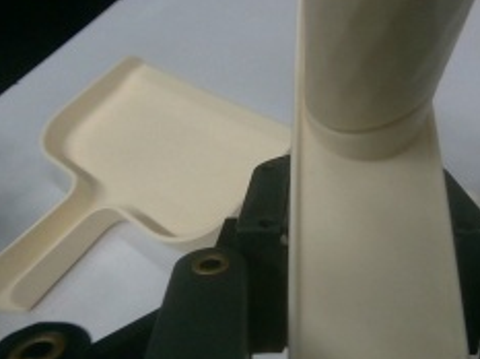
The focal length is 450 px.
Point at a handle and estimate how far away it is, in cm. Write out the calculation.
Location: (13, 281)
Opposite edges: (24, 234), (60, 275)
Span in pixels = √((60 - 24)² + (275 - 234)²) = 55 px
Real span ≈ 3.2 cm
Distance = focal length · real span / span in pixels = 450 · 3.2 / 55 = 26.2 cm
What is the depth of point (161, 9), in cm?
40.5
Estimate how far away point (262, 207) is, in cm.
8.7
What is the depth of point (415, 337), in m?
0.07
